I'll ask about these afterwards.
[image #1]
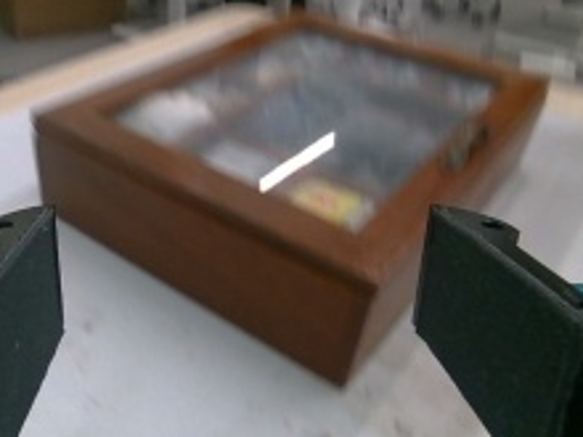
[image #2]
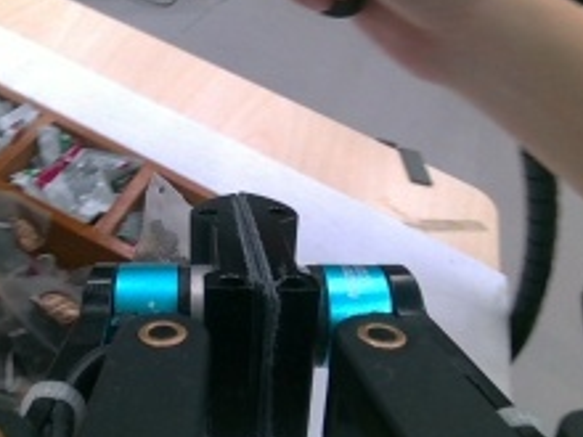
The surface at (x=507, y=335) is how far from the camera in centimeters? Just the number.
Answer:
40.9
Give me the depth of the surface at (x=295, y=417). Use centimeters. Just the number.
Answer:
9.2
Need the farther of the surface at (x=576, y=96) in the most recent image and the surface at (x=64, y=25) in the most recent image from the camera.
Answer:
surface at (x=64, y=25) in the most recent image
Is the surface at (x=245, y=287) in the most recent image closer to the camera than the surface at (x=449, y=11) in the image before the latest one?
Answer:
yes
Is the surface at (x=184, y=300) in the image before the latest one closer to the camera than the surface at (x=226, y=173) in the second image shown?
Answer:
yes
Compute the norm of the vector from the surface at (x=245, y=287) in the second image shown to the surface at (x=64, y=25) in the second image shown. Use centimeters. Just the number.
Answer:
47.7
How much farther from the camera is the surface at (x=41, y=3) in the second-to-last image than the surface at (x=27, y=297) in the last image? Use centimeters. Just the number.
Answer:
209.0
